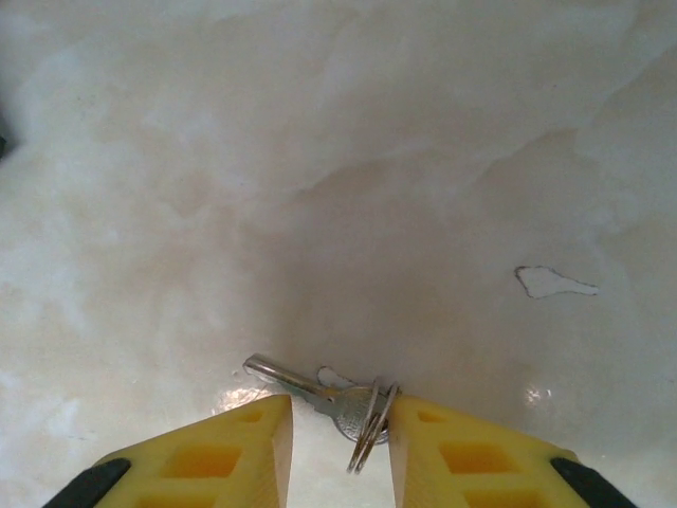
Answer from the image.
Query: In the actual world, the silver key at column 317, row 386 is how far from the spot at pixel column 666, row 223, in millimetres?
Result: 82 mm
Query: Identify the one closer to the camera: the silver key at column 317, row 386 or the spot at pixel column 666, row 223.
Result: the spot at pixel column 666, row 223
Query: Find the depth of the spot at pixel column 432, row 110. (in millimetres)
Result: 84 mm
